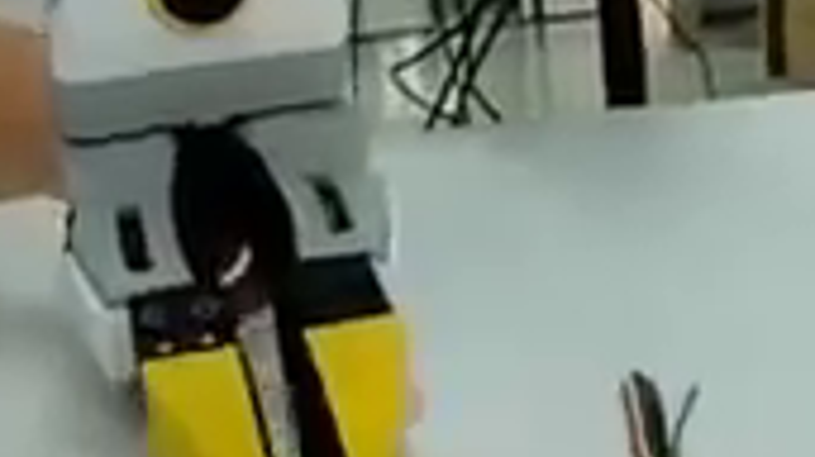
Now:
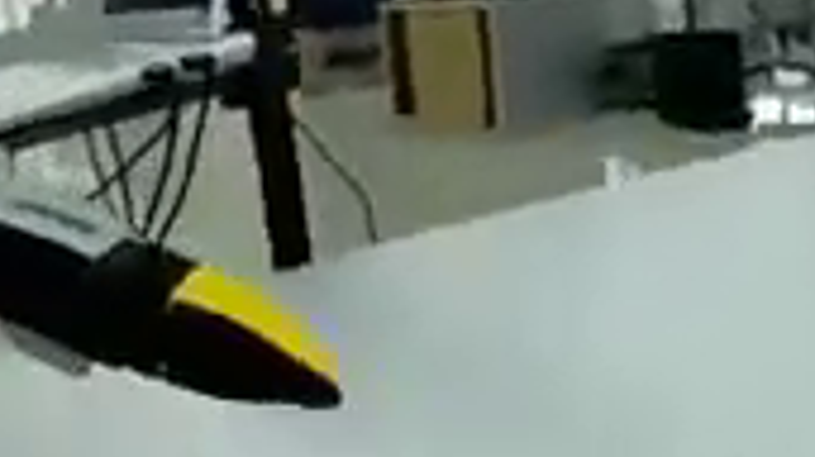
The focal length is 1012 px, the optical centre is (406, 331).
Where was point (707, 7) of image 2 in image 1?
out of view
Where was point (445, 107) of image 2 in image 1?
out of view
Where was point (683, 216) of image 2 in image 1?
out of view
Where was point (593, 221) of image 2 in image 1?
out of view
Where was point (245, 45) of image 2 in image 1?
out of view
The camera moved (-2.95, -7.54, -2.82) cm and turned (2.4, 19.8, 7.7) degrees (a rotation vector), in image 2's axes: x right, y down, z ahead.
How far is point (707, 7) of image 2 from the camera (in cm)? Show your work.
In image 1: out of view, so can't triangulate
Depth: about 505.3 cm
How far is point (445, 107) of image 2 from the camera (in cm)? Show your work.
In image 1: out of view, so can't triangulate
Depth: about 513.0 cm
